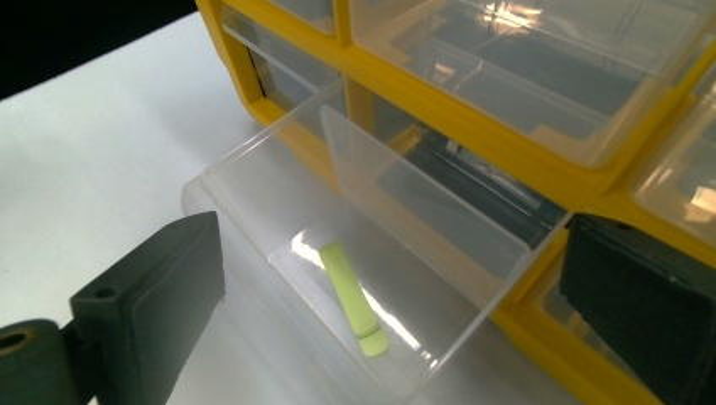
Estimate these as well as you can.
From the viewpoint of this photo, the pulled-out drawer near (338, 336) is 20.7 cm away.
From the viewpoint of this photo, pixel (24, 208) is 28.5 cm away.
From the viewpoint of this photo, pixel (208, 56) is 38.6 cm away.
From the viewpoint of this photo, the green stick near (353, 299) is 18.6 cm away.
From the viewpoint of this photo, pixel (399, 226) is 20.8 cm away.
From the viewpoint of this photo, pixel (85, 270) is 24.8 cm away.
